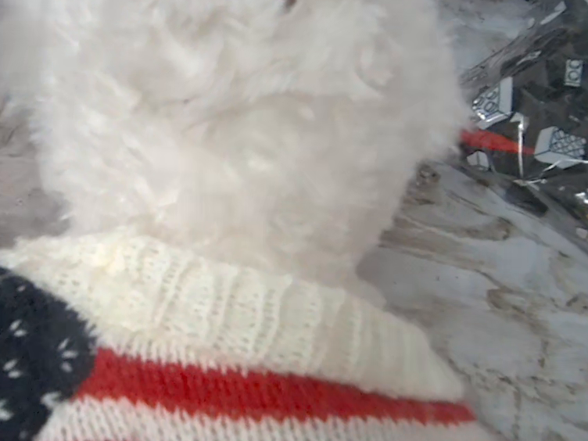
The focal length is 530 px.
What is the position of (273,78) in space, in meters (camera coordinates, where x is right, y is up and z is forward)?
(-0.006, 0.029, 0.118)

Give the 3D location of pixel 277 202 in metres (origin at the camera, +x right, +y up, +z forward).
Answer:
(-0.005, 0.004, 0.122)

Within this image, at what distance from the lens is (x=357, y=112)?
0.416 ft

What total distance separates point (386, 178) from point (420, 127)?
0.046ft

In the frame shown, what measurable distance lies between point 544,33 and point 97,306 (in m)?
0.24

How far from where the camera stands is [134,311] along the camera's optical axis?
10.0 cm

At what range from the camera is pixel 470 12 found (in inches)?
13.41

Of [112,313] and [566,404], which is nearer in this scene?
[112,313]

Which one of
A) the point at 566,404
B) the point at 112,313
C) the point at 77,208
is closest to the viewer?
the point at 112,313

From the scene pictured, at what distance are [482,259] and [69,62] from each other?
182 mm

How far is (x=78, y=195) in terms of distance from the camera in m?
0.12

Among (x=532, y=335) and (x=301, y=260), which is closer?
(x=301, y=260)

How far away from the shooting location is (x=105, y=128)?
117 mm

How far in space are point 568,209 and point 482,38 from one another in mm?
122

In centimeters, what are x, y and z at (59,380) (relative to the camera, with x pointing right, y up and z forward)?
(-4.3, -2.8, 8.9)

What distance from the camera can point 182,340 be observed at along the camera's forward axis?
0.10 meters

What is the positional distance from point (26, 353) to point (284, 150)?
68 mm

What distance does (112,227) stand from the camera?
11.4cm

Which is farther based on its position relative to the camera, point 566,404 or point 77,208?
point 566,404

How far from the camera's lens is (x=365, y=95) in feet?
0.41

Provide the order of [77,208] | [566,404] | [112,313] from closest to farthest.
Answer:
[112,313]
[77,208]
[566,404]

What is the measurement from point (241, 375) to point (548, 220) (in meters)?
0.19

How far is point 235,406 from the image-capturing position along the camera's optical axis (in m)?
0.10
